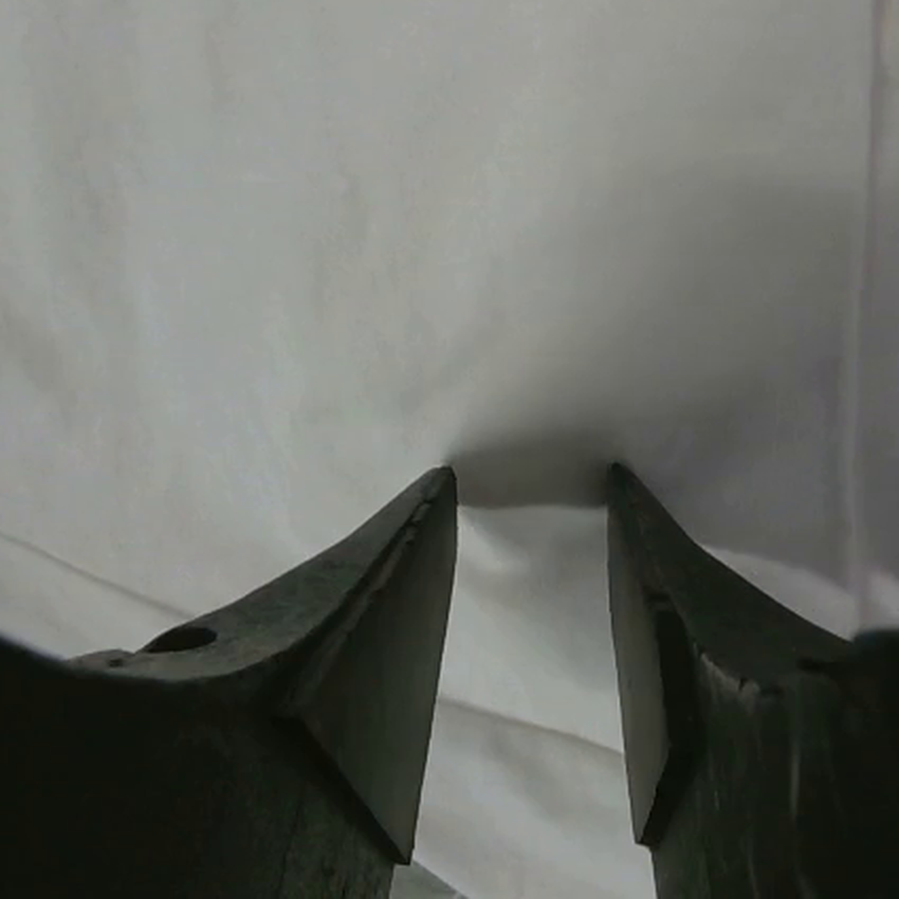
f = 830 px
I need to know whether the white cloth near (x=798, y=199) is less than 10 cm from the hand's fingertips.
Yep
